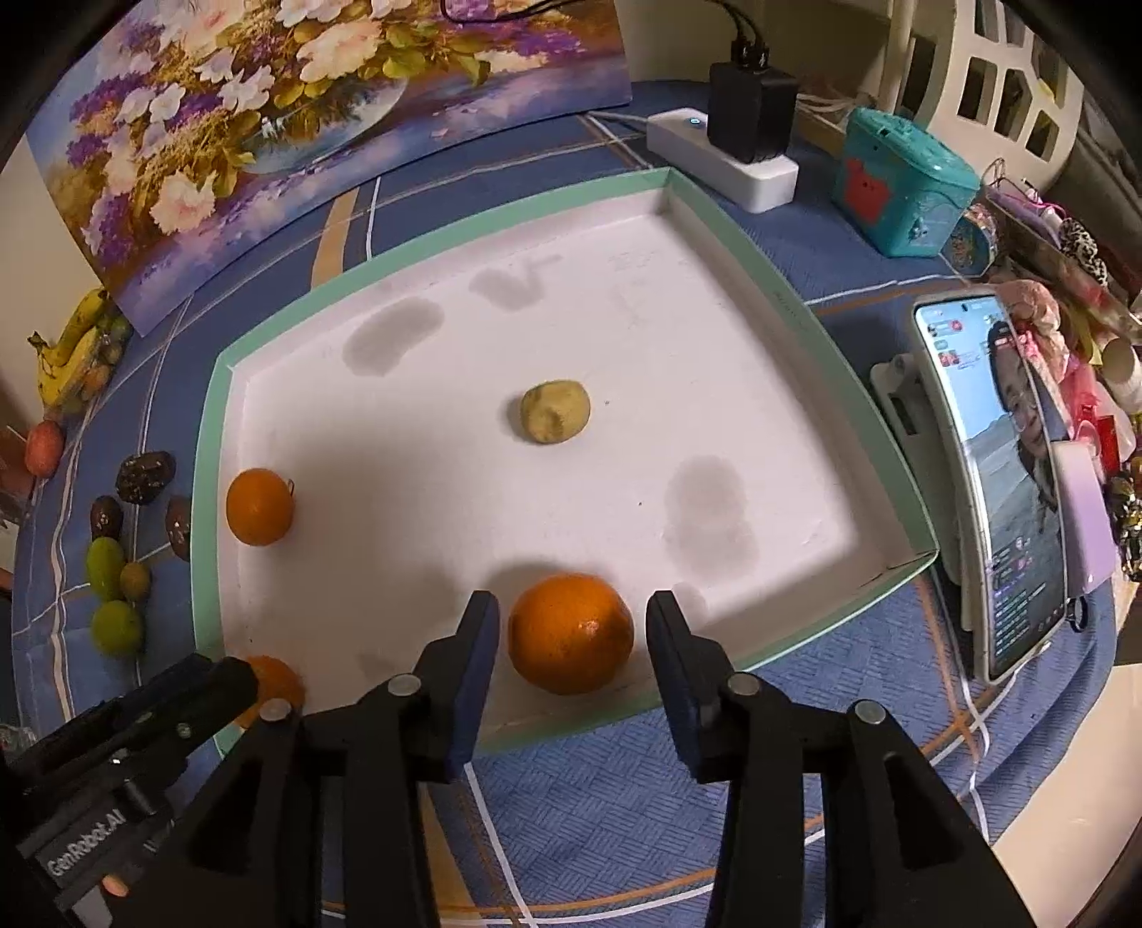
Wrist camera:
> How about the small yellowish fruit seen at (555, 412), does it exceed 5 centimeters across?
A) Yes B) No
B
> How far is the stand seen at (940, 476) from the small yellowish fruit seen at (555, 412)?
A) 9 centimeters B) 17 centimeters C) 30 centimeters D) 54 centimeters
B
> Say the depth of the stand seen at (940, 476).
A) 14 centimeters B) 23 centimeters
A
